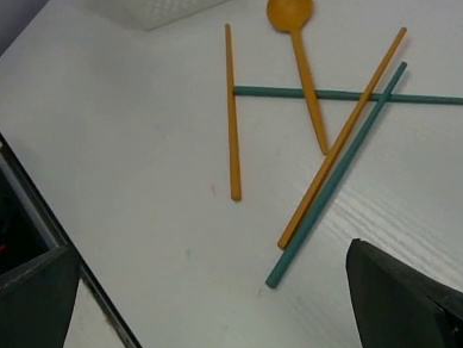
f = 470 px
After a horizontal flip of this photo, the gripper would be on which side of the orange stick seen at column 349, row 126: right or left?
Right

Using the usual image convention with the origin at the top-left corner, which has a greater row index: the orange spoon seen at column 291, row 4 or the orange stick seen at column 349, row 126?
The orange stick

